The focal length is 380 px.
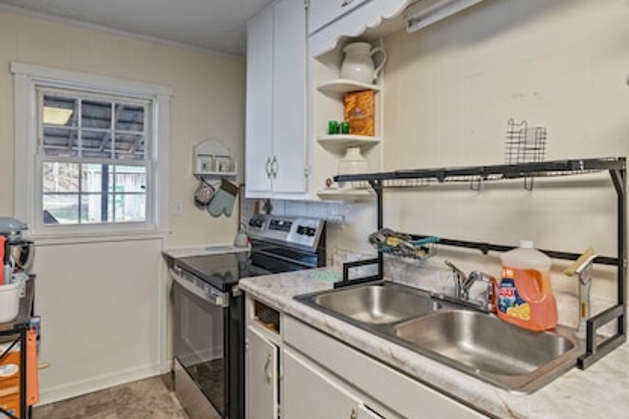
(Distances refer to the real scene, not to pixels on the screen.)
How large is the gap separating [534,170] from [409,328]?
2.04ft

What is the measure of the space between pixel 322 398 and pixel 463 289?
0.67m

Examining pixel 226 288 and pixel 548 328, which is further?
pixel 226 288

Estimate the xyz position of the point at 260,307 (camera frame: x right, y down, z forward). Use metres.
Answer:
(-0.27, 0.46, 1.79)

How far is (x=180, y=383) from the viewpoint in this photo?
2366 mm

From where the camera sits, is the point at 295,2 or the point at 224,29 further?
the point at 224,29

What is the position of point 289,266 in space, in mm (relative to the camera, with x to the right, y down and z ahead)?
(-164, 332, 2235)

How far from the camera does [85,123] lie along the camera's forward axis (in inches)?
95.7

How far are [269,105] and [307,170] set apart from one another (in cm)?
54

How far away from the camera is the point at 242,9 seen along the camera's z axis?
227cm

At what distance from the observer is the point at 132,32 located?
247cm

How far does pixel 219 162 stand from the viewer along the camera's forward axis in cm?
293

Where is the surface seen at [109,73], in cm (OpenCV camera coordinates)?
(-143, -94, 243)

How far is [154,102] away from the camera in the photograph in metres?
2.65

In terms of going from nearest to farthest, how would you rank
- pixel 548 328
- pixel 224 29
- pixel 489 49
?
1. pixel 548 328
2. pixel 489 49
3. pixel 224 29

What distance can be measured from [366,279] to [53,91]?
7.51ft

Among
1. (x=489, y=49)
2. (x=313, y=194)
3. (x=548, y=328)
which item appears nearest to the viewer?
(x=548, y=328)

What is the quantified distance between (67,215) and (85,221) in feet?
0.40

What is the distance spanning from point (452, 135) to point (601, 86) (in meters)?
0.50

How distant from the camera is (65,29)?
2254 mm

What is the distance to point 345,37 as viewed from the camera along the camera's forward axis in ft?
5.74

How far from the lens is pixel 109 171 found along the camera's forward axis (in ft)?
8.36
